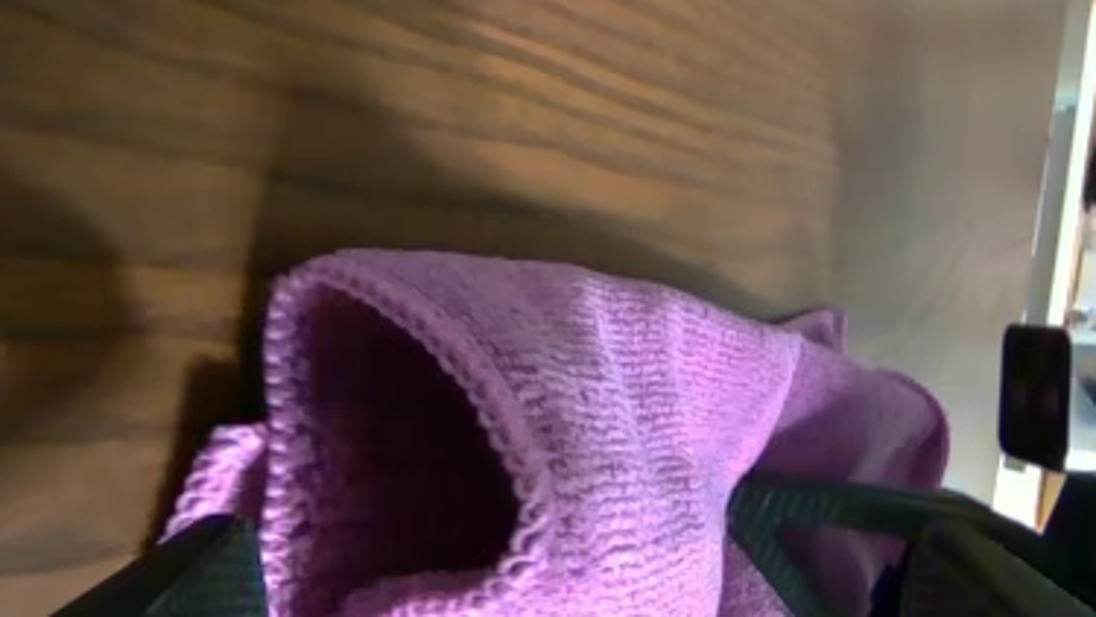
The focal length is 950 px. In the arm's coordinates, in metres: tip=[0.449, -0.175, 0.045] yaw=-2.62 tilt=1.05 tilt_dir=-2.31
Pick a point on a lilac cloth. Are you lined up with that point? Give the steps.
Lilac cloth: pixel (530, 410)
Spot straight below the gripper: (228, 448)
Error right in the image ≈ 0.029 m
Error up in the image ≈ 0.001 m
Image right, in the arm's axes = (cos(yaw), sin(yaw)) = (cos(-2.62), sin(-2.62)) = (-0.867, -0.498)
Image up, in the arm's axes = (-sin(yaw), cos(yaw)) = (0.498, -0.867)
Move = error right · image right + error up · image up = 0.029 · (-0.867, -0.498) + 0.001 · (0.498, -0.867) = (-0.025, -0.015) m
Goal = tip + move = (0.449, -0.175) + (-0.025, -0.015) = (0.424, -0.190) m
Length of the move = √((-0.025)² + (-0.015)²) = 0.029 m
Lined up (within 0.02 m)? 0.029 ≥ 0.02, so no
